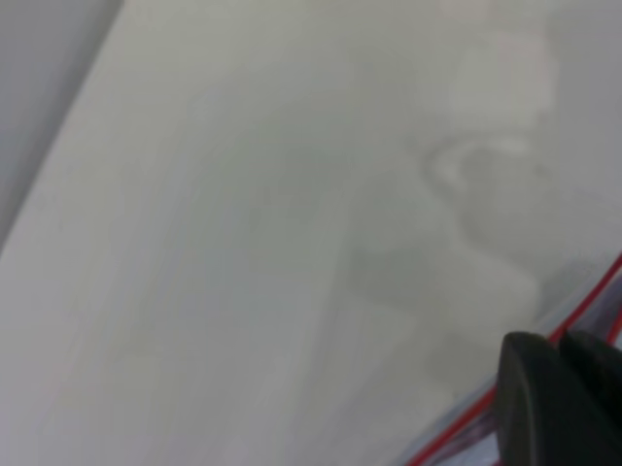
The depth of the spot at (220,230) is 355 millimeters.
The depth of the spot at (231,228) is 354 millimeters.
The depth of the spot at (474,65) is 383 millimeters.
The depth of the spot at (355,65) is 397 millimeters.
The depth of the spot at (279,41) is 416 millimeters.
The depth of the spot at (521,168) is 344 millimeters.
